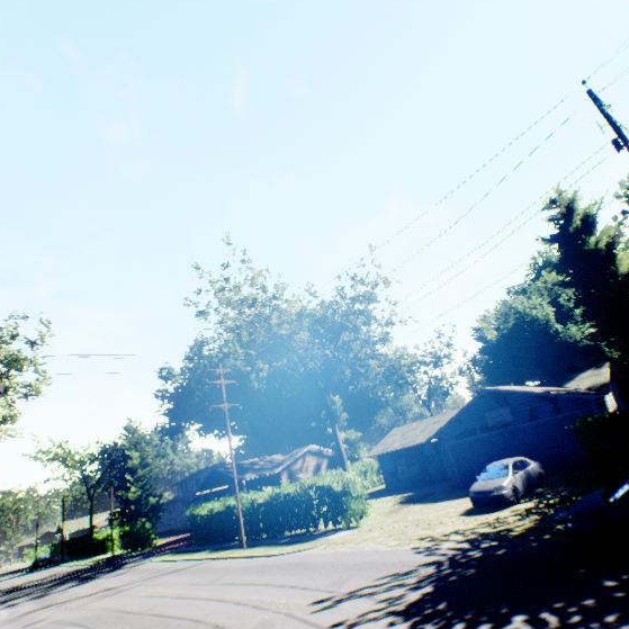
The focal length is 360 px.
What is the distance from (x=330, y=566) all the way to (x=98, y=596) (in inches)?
585

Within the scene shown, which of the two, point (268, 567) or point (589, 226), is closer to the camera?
point (268, 567)

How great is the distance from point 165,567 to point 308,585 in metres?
17.0

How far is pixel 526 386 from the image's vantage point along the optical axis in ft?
88.2

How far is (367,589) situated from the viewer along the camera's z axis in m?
9.68

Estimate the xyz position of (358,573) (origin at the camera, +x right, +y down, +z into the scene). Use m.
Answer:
(1.44, 8.41, 11.28)

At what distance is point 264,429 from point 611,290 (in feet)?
200

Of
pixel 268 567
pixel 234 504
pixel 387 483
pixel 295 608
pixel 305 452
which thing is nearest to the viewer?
pixel 295 608

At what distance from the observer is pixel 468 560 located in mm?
9678

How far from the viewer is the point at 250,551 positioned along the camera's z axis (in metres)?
20.0

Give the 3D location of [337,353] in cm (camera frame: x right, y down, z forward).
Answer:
(243, 428, 3748)

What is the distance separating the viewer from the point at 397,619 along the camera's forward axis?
24.4 ft

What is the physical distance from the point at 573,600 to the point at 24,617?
85.5ft

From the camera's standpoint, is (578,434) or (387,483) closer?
(578,434)

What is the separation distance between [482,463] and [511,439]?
2681mm

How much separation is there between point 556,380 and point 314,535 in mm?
22870

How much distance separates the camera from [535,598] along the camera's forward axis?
6721 mm

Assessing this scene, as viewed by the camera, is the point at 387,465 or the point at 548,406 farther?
the point at 387,465

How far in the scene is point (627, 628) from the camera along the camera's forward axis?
5.11m

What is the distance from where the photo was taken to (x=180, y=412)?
77.1 meters

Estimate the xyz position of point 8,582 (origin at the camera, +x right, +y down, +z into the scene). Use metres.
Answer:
(-37.32, 32.95, 44.66)

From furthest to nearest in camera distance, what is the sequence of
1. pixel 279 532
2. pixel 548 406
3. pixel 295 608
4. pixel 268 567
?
pixel 279 532 > pixel 548 406 > pixel 268 567 > pixel 295 608

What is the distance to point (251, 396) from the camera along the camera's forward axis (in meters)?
69.0
